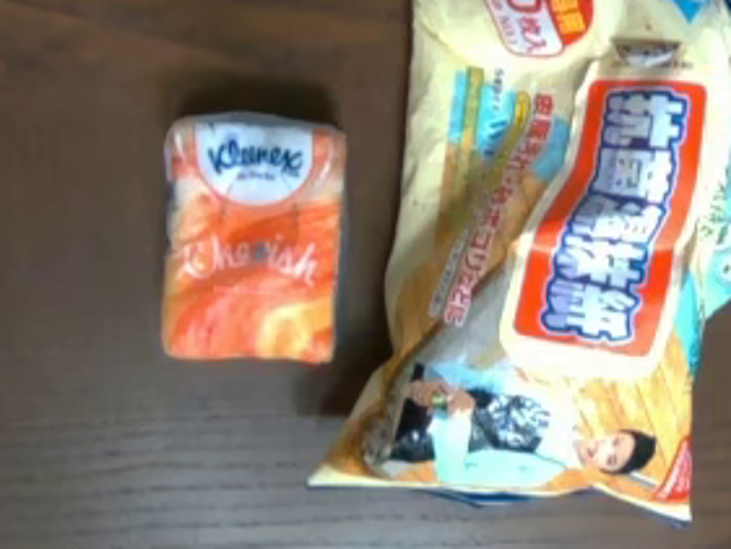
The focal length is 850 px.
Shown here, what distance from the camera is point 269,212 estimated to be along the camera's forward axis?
26.4 centimetres

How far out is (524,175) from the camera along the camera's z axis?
0.260 metres

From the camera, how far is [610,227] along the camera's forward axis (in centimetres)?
24.0

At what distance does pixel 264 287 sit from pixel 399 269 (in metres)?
0.048

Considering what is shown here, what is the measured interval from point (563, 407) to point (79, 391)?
0.160 metres

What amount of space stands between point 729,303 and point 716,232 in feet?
0.170

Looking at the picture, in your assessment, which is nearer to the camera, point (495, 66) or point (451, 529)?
point (495, 66)

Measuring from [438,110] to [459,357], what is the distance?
0.269 feet

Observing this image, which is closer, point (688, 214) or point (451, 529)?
point (688, 214)

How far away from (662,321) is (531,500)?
10.5cm

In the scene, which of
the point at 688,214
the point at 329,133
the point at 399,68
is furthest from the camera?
the point at 399,68

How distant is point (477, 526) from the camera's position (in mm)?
317

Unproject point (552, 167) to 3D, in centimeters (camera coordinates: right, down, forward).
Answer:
(5.8, -3.3, 25.7)

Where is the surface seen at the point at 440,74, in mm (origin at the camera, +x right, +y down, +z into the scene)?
(25, -64, 273)

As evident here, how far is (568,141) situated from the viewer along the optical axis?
256 millimetres

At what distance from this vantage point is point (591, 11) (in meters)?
0.248

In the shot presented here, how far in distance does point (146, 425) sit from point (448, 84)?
152 millimetres

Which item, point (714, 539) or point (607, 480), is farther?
point (714, 539)

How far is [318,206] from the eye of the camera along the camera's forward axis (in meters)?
0.268

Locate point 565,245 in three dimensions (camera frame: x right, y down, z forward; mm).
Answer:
(59, -8, 243)

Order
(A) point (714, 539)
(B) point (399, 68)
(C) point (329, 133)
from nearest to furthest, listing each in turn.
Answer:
(C) point (329, 133) → (B) point (399, 68) → (A) point (714, 539)

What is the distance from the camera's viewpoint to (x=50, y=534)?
30.2 cm

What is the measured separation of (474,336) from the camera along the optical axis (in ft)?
0.823
